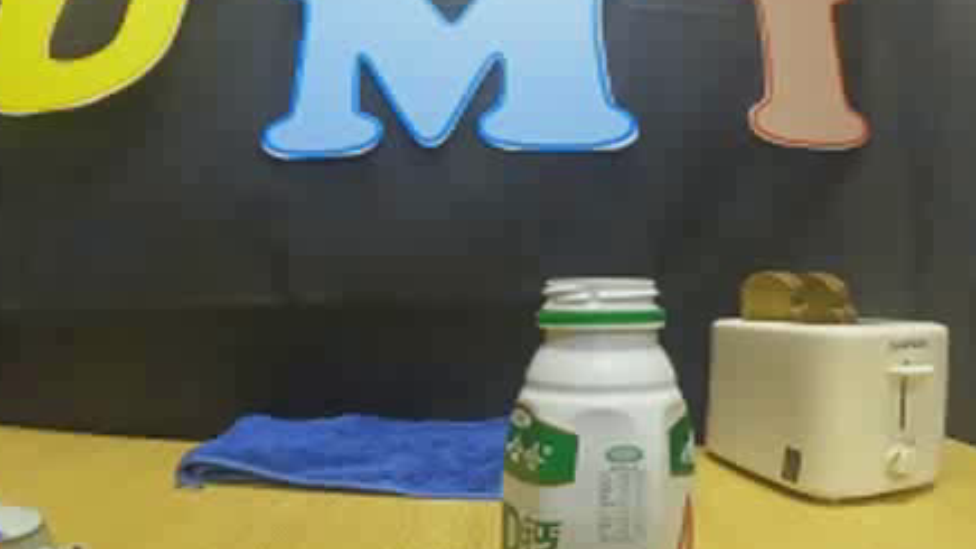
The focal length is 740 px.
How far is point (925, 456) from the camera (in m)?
0.450
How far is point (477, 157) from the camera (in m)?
0.673
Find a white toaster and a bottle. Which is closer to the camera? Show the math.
White toaster: pixel (827, 391), depth ≈ 45.0 cm
Bottle: pixel (598, 451), depth ≈ 20.0 cm
Depths: 20.0 < 45.0
Closer to the camera: bottle
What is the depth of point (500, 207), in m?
0.678
